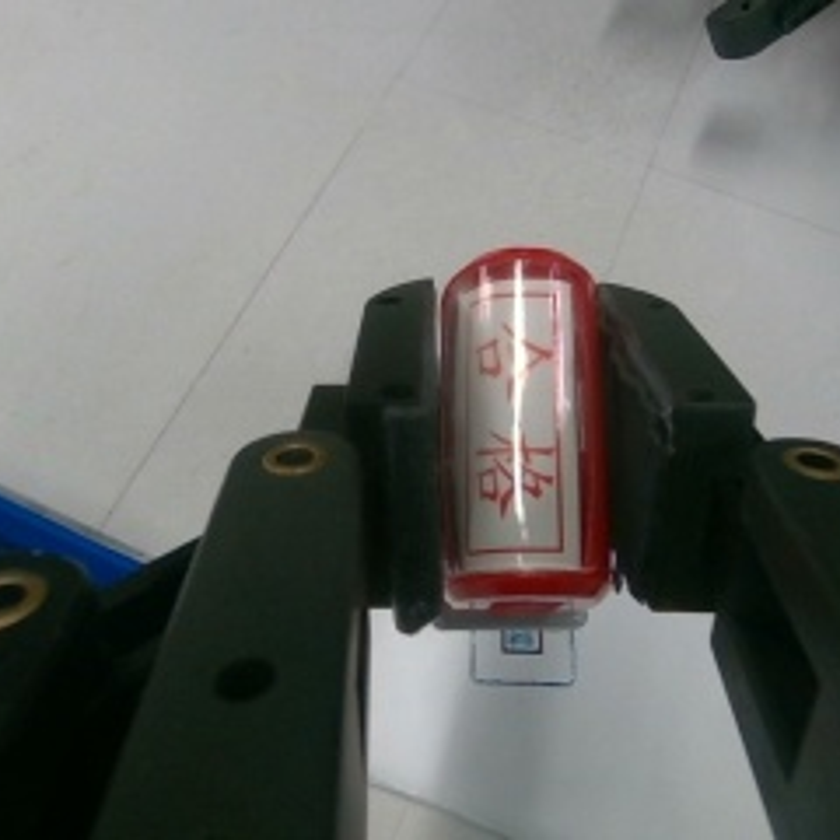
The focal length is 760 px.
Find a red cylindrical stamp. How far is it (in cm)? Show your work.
Position in the image: (519, 348)
Opposite edges: (516, 249), (528, 610)
Size in the image = sqrt((528 - 516)^2 + (610 - 249)^2) = 361 px
Physical size ≈ 4.9 cm
Distance = focal length * physical size / size in the image = 760 * 4.9 / 361 = 10.3 cm
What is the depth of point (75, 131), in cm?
23.9
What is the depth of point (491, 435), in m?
0.100
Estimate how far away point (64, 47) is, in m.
0.256
